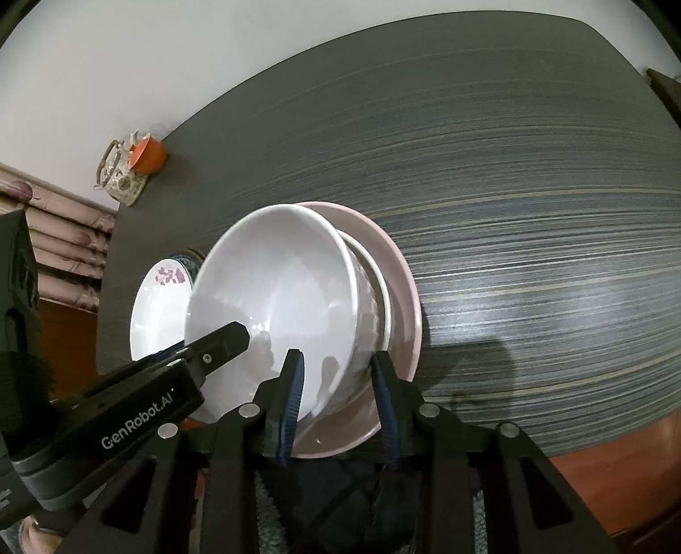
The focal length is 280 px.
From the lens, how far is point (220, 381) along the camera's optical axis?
0.483 feet

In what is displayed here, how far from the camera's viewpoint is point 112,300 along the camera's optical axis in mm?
451

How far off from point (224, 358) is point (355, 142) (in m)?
0.239

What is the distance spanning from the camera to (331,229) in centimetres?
12.4

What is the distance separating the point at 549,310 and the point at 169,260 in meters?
0.389

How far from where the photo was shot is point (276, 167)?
303mm

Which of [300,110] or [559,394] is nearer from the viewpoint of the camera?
[559,394]

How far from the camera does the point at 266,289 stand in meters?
0.178

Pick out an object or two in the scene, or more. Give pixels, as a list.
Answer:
- shallower white dish (381, 279)

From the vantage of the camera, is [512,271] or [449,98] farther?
[449,98]

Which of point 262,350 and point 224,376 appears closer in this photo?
point 224,376

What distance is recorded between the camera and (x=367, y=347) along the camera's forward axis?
0.114 m

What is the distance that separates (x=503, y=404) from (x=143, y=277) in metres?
0.530

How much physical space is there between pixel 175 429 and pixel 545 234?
0.250 m

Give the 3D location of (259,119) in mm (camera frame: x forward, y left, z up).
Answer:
(351, 120, 235)

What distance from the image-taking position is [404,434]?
0.221ft

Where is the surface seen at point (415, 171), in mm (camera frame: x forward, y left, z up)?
(229, -68, 95)

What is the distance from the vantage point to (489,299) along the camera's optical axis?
0.180 metres
